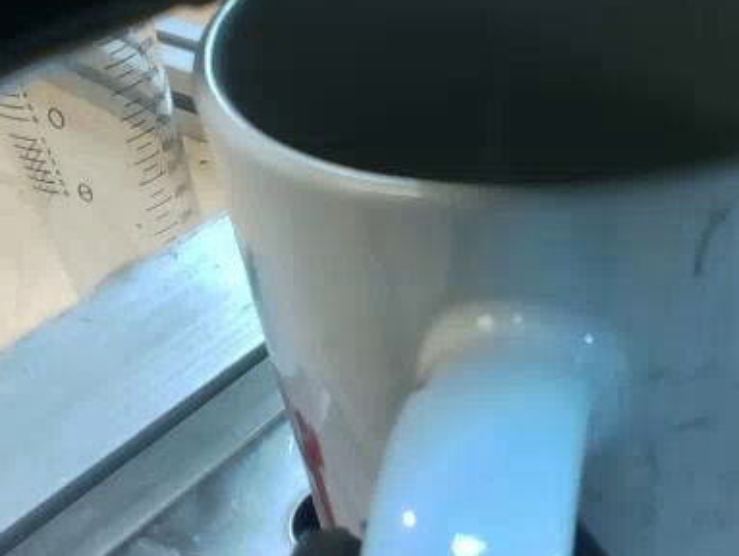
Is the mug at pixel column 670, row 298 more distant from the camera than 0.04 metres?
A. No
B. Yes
B
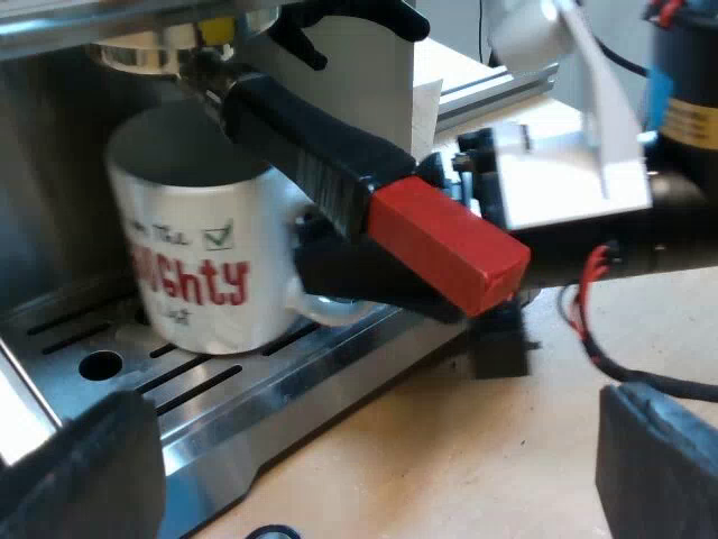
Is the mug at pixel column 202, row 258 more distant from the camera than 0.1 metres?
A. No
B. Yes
B
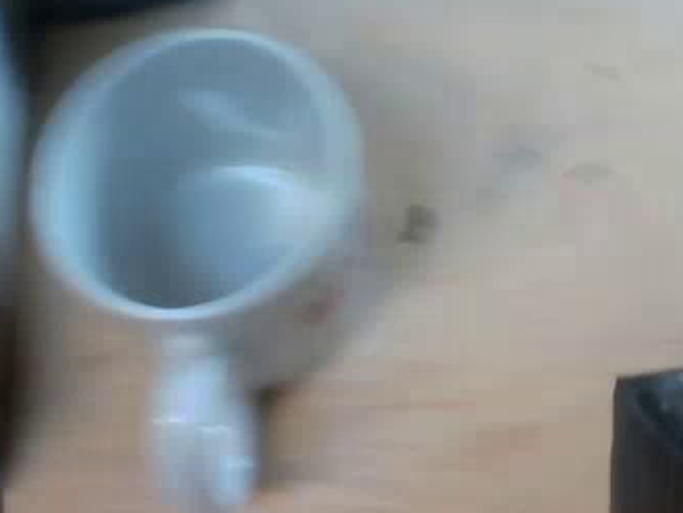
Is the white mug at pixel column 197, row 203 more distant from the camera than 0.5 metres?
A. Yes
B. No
B
